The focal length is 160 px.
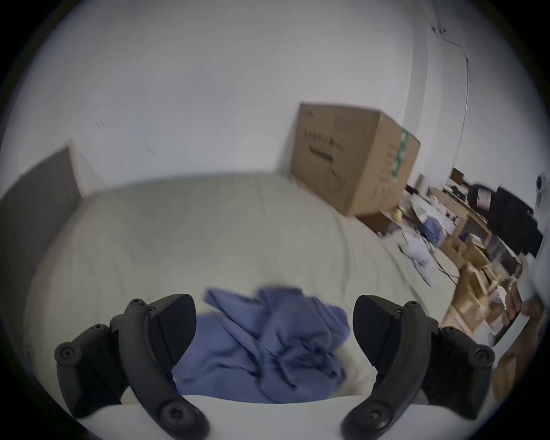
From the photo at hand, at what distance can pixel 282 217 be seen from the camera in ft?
2.160

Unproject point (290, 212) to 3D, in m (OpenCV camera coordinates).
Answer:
(0.065, -0.037, 0.700)

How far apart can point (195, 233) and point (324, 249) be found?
17.00 inches

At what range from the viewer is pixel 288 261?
1.512ft

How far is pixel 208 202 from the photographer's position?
0.672 metres

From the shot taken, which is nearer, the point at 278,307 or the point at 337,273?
the point at 278,307

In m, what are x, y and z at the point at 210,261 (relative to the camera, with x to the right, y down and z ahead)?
(-0.179, 0.111, 0.418)

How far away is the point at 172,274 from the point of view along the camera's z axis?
0.353 meters

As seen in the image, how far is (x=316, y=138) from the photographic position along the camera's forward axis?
0.830 meters

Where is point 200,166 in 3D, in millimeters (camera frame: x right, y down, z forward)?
(-453, -328, 881)

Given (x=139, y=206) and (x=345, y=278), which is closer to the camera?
(x=345, y=278)

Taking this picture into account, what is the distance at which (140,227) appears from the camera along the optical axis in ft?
1.545

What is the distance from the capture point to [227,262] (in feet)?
1.398

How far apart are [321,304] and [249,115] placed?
0.994 metres

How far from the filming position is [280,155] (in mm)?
1075

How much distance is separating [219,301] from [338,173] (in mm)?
722

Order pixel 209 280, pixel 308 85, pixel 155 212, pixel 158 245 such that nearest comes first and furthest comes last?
pixel 209 280
pixel 158 245
pixel 155 212
pixel 308 85

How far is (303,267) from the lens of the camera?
1.469 feet

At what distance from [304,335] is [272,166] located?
102.8 cm

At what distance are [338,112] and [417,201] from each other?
0.797 meters

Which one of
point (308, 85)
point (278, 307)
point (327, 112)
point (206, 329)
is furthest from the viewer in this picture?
point (308, 85)

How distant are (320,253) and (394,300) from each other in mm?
286

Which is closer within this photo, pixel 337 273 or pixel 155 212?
pixel 337 273
